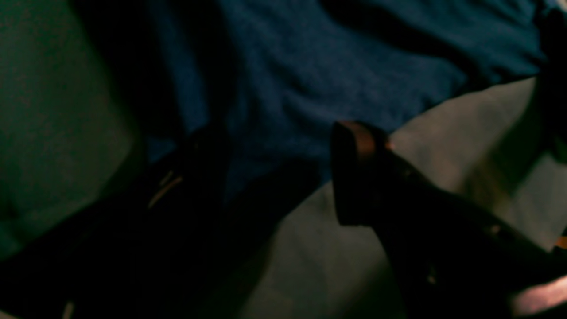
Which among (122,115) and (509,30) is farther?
(509,30)

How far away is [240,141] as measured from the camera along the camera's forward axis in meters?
0.117

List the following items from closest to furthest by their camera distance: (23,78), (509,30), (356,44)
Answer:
(23,78) → (356,44) → (509,30)

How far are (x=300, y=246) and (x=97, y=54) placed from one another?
0.130m

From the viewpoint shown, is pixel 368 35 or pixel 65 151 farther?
pixel 368 35

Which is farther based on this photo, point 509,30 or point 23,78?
point 509,30

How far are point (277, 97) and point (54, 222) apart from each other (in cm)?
10.7

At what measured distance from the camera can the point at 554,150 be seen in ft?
0.707

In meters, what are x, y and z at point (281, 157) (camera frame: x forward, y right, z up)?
(0.120, -0.004, 0.002)

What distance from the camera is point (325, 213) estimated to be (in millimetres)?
129

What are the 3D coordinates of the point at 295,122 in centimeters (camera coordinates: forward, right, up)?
(12.5, 0.4, 2.0)

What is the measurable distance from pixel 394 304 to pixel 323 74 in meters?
0.136

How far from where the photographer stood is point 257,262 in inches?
4.48

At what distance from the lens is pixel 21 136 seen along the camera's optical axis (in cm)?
9.3

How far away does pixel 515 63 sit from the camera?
0.202 m

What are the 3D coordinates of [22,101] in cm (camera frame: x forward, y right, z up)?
(9.5, -10.7, 2.4)

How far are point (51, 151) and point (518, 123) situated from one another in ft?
1.015

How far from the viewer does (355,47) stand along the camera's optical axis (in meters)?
0.151

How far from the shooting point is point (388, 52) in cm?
16.0

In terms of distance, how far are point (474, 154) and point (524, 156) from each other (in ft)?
0.203

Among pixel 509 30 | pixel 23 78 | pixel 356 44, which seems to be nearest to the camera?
pixel 23 78

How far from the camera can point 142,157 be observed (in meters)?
0.105

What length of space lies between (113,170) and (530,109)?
312 millimetres
